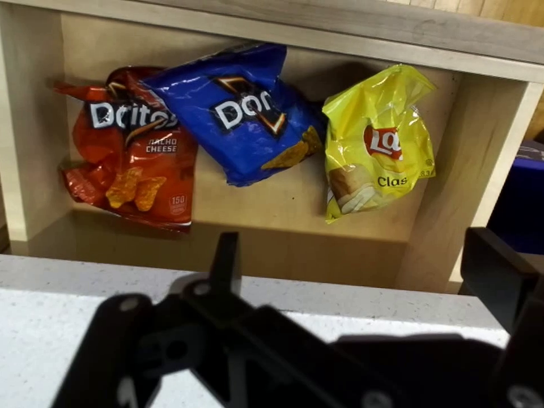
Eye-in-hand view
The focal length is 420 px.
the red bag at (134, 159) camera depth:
34.5cm.
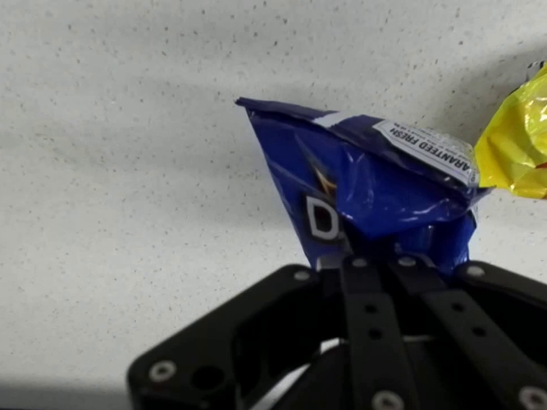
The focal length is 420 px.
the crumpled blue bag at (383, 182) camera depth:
14.0cm.
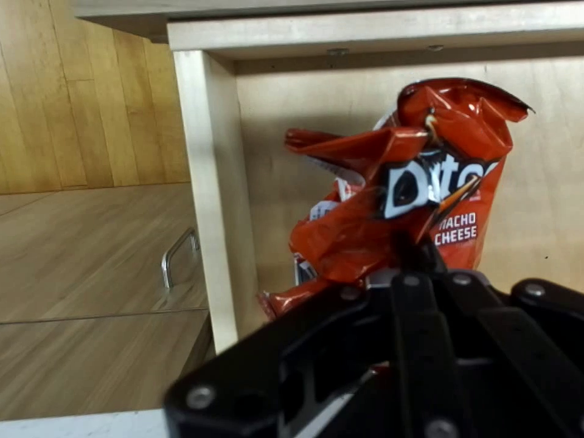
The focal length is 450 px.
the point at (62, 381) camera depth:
30.3cm.
